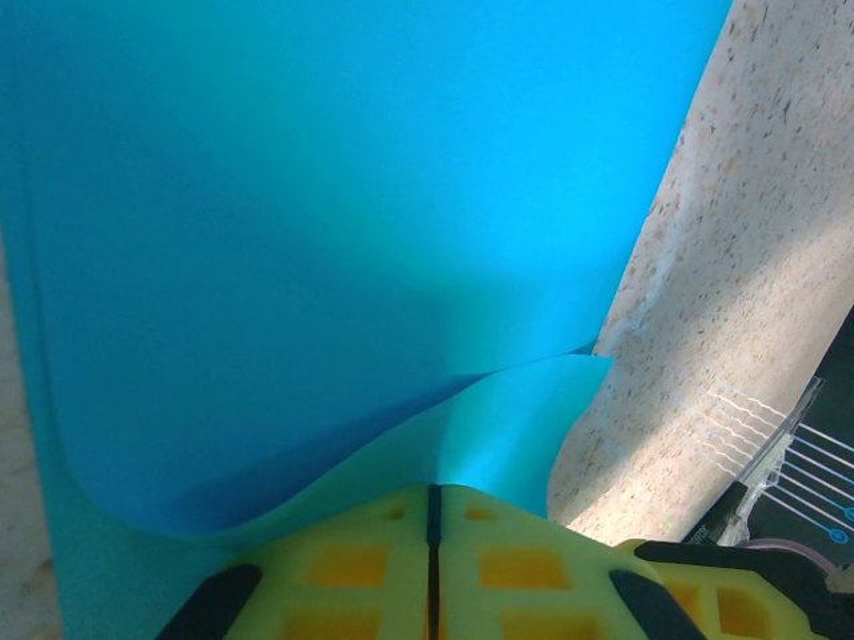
(1) Would you say the turquoise sheet at pixel 303,226 is left or right of the gripper? Answer in JSON.
Solution: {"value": "left"}
(2) Find the gripper-frame vertical offset from the pointing axis to the turquoise sheet at pixel 303,226. I need it in centimeters. Answer in JSON. Count down as positive.
Solution: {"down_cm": -5.7}
(3) How far away does the turquoise sheet at pixel 303,226 sit from the point where this was shot? I need it in centimeters. Answer in JSON.
Solution: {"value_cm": 5.3}
